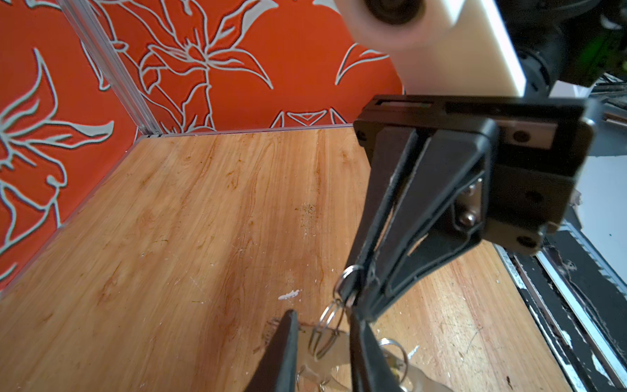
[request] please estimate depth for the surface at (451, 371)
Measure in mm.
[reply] 251
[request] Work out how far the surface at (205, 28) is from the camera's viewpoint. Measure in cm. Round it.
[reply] 51
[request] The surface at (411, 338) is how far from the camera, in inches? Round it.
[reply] 11
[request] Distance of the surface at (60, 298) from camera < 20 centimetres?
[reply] no
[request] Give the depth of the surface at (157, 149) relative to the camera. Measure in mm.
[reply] 575
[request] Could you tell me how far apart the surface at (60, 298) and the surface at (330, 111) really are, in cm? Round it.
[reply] 60
